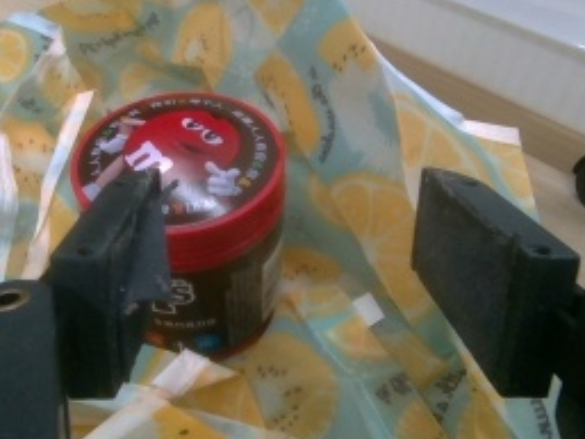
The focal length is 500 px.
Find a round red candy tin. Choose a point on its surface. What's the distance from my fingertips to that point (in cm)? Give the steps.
Where the fingertips would meet: at (284, 199), depth ~ 11.2 cm
Round red candy tin: at (201, 135), depth ~ 15.2 cm
Ahead = object depth - fingertip depth = 15.2 - 11.2 = 4.0 cm
Right of the fingertips ~ -2.2 cm
Down from the fingertips ~ -1.7 cm
Distance = sqrt(ahead**2 + right**2 + down**2) = sqrt(4.0**2 + (-2.2)**2 + (-1.7)**2) = 4.9 cm
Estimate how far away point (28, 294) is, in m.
0.07
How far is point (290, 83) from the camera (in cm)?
17.9
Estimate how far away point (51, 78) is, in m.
0.21
